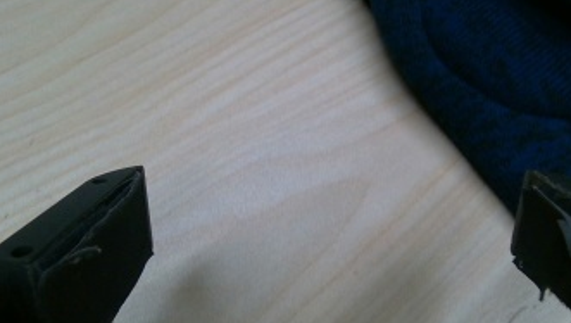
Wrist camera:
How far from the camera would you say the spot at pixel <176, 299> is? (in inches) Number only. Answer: 4.5
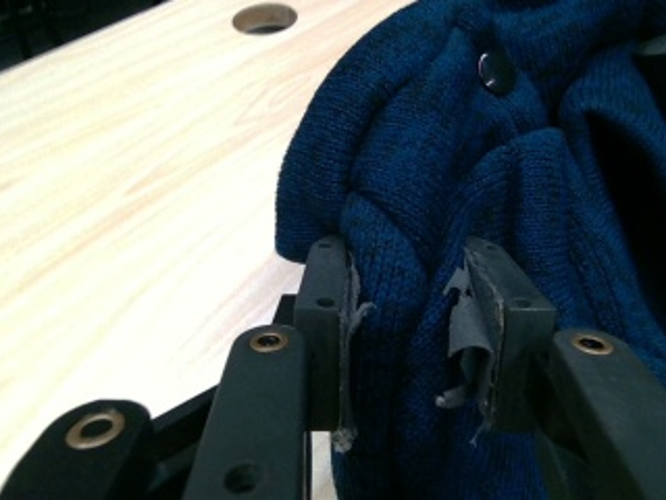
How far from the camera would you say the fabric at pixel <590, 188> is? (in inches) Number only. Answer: 4.0
